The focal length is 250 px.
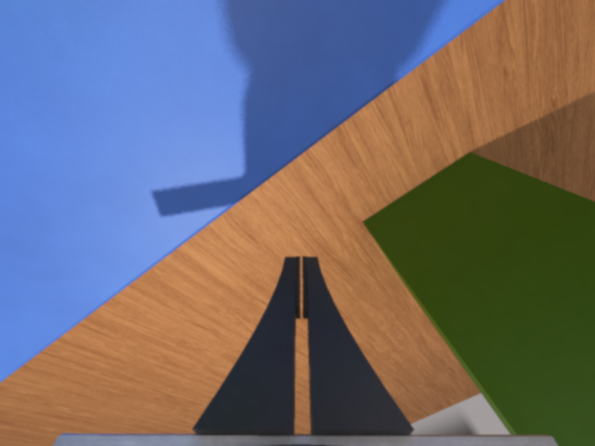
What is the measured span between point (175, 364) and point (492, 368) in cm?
177.2

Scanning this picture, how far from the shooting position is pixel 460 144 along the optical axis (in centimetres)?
111.7

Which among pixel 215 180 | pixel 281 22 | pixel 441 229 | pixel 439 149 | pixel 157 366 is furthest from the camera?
pixel 157 366

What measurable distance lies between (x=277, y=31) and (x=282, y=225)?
111.1 cm

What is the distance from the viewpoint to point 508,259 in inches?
29.98

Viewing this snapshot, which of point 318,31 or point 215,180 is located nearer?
point 318,31

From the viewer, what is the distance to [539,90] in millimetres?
1042

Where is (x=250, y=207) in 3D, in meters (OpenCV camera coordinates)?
(-0.213, -0.069, 1.109)

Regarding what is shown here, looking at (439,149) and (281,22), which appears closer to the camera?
(281,22)

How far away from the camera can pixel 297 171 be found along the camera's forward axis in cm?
105.4

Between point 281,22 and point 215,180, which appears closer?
point 281,22

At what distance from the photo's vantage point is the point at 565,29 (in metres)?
0.93

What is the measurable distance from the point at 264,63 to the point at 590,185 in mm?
2142

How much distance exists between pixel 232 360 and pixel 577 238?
1874mm

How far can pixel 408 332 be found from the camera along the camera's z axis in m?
1.94

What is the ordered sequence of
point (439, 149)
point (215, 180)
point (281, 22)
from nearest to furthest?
point (281, 22), point (215, 180), point (439, 149)

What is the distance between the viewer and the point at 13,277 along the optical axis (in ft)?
0.39

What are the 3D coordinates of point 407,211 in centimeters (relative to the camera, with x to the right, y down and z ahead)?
(50.8, -5.2, 112.7)

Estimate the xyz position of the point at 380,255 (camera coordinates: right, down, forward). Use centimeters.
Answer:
(48.0, 19.2, 141.6)

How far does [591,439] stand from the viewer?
0.47 meters

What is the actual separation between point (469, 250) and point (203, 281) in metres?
1.20

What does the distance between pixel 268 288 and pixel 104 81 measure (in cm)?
139.7

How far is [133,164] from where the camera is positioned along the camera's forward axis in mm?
100
